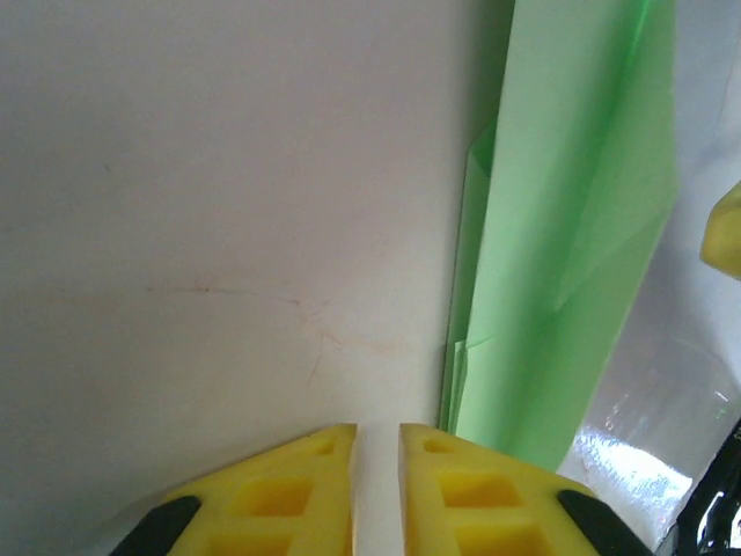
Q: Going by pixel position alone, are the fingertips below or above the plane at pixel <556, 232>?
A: In the image, the fingertips are below the plane at pixel <556, 232>.
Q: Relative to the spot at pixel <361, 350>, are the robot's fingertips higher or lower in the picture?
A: In the picture, the robot's fingertips appear lower than the spot at pixel <361, 350>.
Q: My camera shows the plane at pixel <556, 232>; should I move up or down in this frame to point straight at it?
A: Shift up, then it points at the plane at pixel <556, 232>.
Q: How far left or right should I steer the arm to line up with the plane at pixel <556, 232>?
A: Just about 0.052 m to the right.
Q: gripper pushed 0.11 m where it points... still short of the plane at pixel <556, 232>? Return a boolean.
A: false
